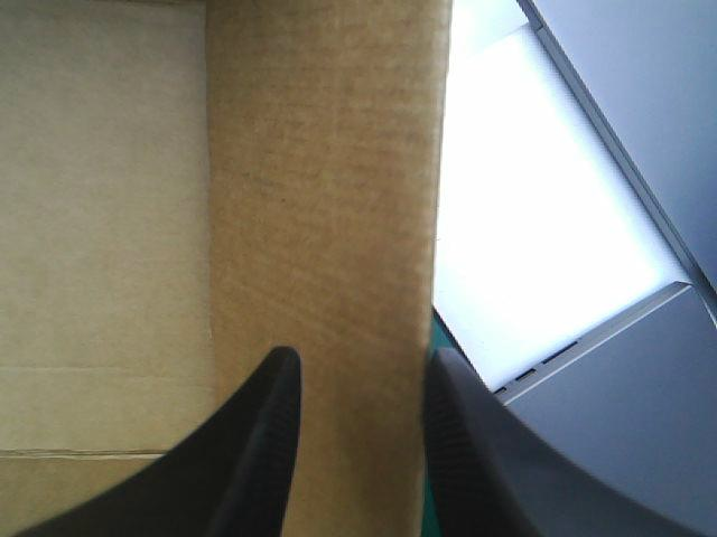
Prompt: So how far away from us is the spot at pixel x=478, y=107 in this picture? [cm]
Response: Depth: 26.4 centimetres.

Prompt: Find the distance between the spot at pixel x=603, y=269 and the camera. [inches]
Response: 10.8 inches from the camera.

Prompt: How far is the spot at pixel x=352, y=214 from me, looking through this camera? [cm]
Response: Estimated at 13.6 centimetres.

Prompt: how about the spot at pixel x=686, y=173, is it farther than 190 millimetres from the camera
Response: Yes.

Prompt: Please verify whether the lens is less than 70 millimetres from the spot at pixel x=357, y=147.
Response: No.

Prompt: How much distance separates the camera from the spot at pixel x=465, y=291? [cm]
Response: It's 27.4 centimetres away.

